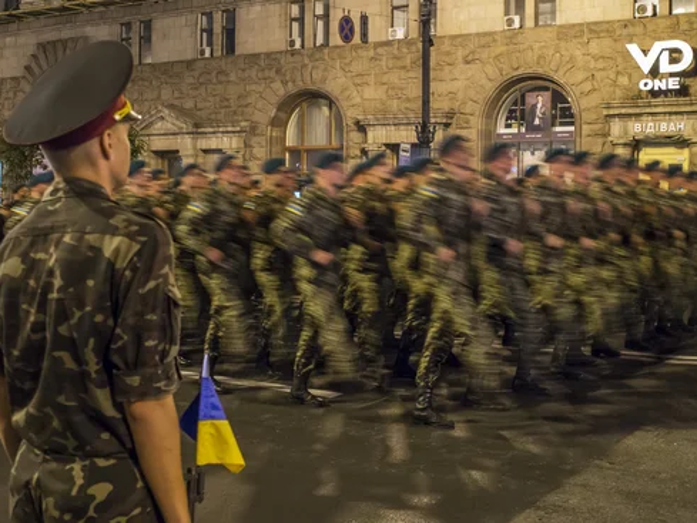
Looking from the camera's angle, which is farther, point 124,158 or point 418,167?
point 418,167

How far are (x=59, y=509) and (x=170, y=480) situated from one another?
10.4 inches

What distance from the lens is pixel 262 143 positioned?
3111 cm

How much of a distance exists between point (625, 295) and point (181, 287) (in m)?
4.99

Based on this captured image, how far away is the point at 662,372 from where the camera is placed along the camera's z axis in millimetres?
10784

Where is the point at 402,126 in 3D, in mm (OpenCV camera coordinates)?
(1512, -3784, 28331)

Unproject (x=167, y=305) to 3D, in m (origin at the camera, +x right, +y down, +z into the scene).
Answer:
(-0.41, 0.10, 2.28)

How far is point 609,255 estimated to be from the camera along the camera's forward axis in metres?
11.3

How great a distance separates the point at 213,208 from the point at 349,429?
10.2 ft

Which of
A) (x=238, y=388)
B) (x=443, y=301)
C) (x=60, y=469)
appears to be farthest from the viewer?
(x=238, y=388)

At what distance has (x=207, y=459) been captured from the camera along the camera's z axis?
2.59 m

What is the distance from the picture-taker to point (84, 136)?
2.34 m

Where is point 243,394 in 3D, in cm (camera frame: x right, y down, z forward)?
(-98, 123, 939)

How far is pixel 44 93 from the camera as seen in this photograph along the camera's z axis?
2.35m

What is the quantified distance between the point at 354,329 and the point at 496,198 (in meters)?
3.96

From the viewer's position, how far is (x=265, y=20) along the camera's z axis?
30.9 meters

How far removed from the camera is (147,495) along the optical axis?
7.59 ft

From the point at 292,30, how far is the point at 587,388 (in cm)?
2272

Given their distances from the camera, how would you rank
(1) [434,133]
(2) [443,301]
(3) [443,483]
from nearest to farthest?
(3) [443,483] → (2) [443,301] → (1) [434,133]

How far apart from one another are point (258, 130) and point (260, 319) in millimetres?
20128

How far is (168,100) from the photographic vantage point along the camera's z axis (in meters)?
32.9

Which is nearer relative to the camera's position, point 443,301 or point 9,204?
point 443,301

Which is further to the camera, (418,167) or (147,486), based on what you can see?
(418,167)
